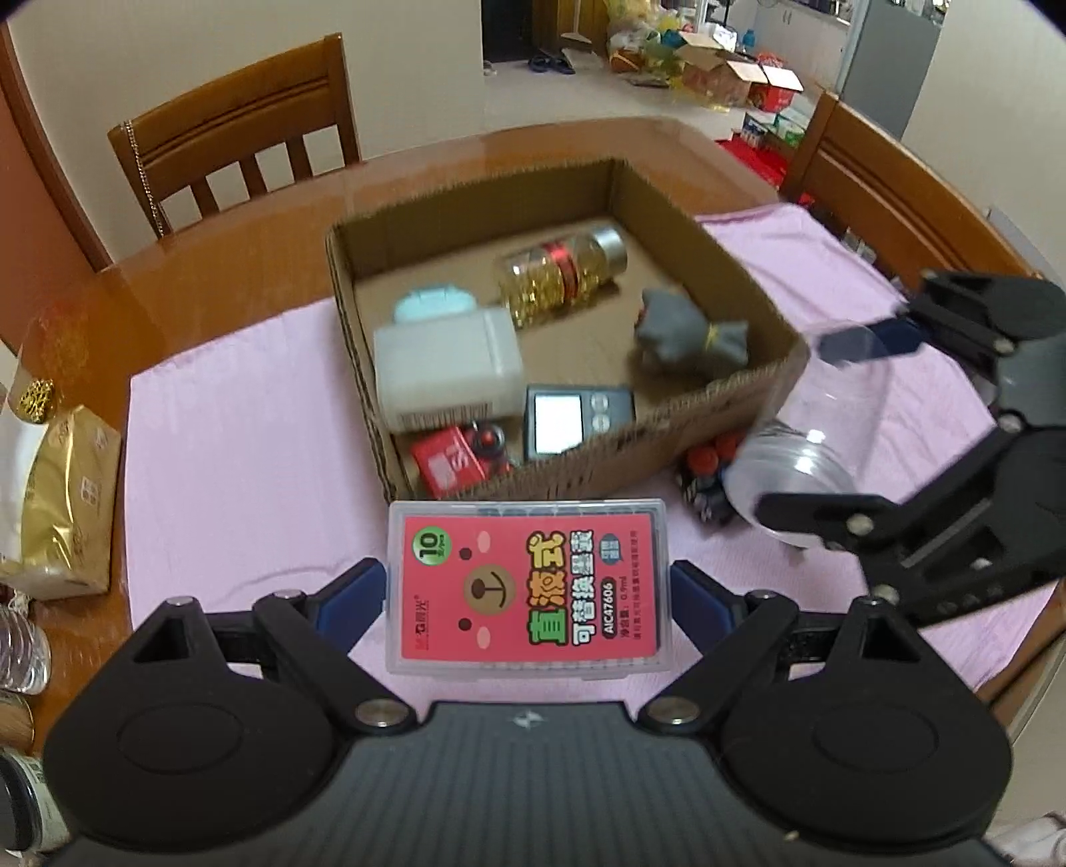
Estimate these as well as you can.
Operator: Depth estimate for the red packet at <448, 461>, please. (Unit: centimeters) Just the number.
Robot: 26.1
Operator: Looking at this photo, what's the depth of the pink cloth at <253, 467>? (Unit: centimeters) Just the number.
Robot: 30.2
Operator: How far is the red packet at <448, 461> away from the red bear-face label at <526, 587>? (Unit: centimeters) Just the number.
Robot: 13.4
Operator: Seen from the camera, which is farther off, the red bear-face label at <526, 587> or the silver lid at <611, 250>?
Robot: silver lid
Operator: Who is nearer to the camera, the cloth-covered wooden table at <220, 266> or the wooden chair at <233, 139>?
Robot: cloth-covered wooden table
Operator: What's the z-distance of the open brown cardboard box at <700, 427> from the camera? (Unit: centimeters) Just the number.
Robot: 26.6
